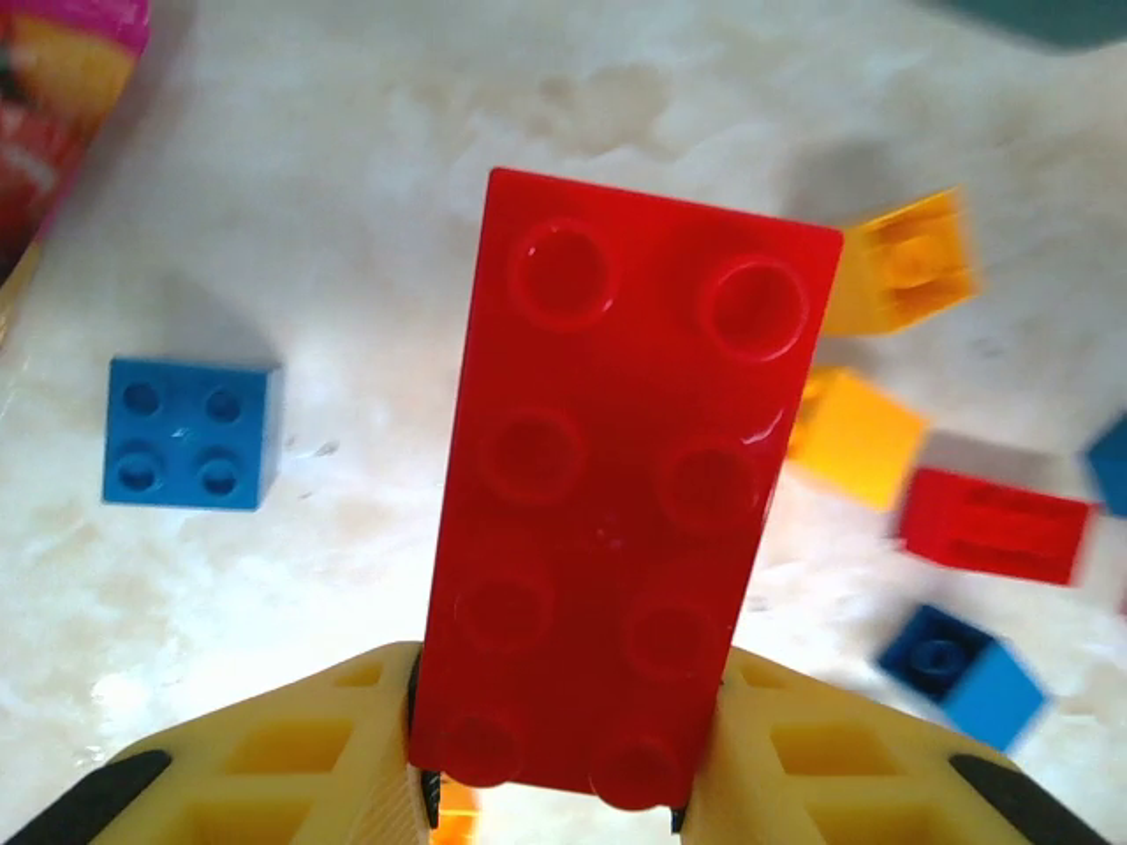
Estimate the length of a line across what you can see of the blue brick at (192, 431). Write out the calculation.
Actual size ~ 3.1 cm
Opposite edges: (188, 506), (196, 365)
Apparent size = sqrt((196 - 188)**2 + (506 - 365)**2) = 141 px
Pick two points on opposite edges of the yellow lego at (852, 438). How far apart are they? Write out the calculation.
Actual size ~ 3.1 cm
Opposite edges: (829, 483), (878, 391)
Apparent size = sqrt((878 - 829)**2 + (483 - 391)**2) = 104 px
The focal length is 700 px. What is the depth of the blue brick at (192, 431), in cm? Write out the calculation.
Distance from the camera = focal length * actual size / apparent size = 700 * 3.1 / 141 = 15.4 cm
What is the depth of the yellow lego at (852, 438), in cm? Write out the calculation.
Distance from the camera = focal length * actual size / apparent size = 700 * 3.1 / 104 = 20.9 cm
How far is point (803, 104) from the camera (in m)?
0.220
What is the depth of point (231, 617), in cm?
19.3
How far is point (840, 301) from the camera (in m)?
0.204
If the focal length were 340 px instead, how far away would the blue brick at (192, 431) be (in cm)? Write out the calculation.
Distance from the camera = focal length * actual size / apparent size = 340 * 3.1 / 141 = 7.5 cm
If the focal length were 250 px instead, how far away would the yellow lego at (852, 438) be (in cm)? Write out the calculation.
Distance from the camera = focal length * actual size / apparent size = 250 * 3.1 / 104 = 7.5 cm
